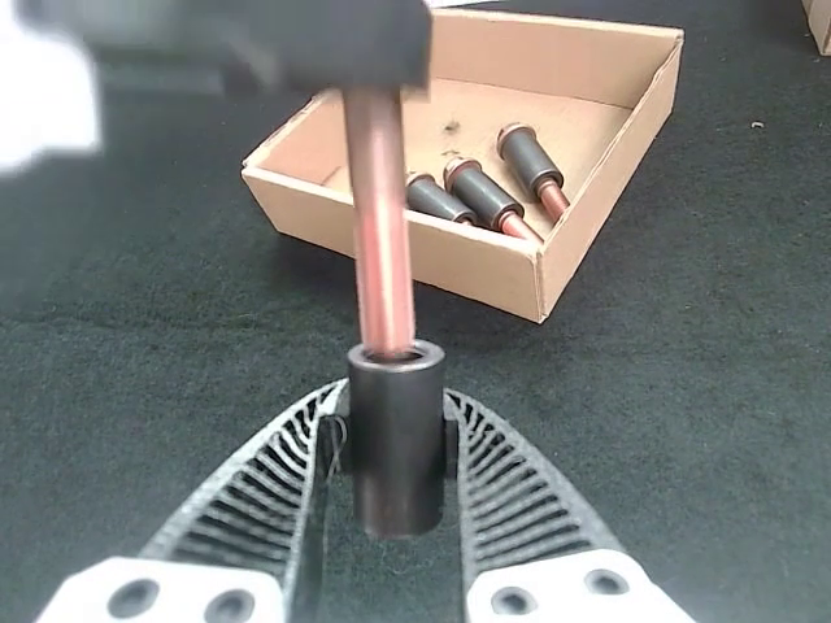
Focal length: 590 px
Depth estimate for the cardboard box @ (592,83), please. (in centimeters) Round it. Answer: Around 30 cm
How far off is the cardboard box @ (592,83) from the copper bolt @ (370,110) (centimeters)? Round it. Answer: Around 23 cm
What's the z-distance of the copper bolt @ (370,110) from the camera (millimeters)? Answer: Around 107 mm
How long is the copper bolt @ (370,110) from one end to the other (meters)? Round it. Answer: Around 0.05 m
